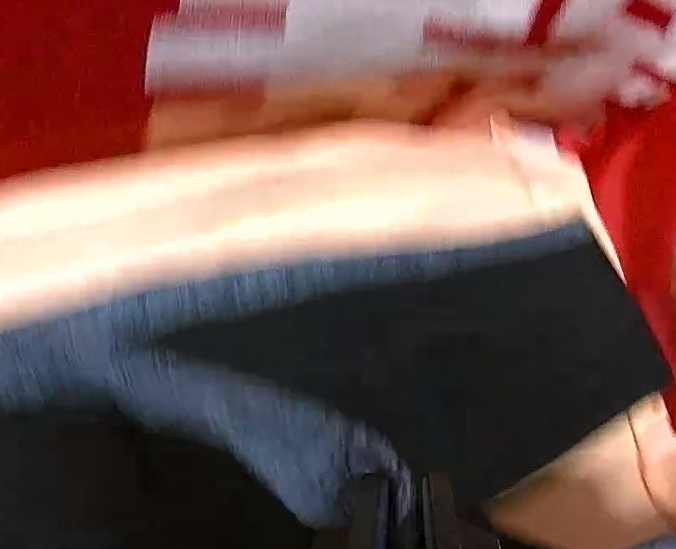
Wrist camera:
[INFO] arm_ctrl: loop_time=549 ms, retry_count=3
> Next, the distance between pixel <174, 497> and pixel <483, 357>. Report lengths in centimeters. Tell me briefly.
distance from pixel <174, 497> to pixel <483, 357> is roughly 16.5 cm
> Give the 3D distance separating pixel <396, 337> and the point near <153, 221>. Report lengths in centimeters. Use a full sentence.
The 3D distance between pixel <396, 337> and the point near <153, 221> comes to 13.6 cm.
> is pixel <174, 497> nearer to camera compared to the point near <153, 221>
True or false?
true
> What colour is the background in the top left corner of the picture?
The background in the top left corner is deep red.
> Judging from the image, how far is pixel <2, 527> from pixel <269, 75> in centimeters? Tell me briefly.
The 3D distance between pixel <2, 527> and pixel <269, 75> comes to 24.6 cm.
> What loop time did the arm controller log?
The logged loop time was 549 ms.
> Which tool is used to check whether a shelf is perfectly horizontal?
A spirit level
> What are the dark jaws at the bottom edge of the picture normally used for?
Gripping and picking things up
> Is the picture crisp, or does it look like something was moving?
It is blurred, as if the camera or the things in view were moving.
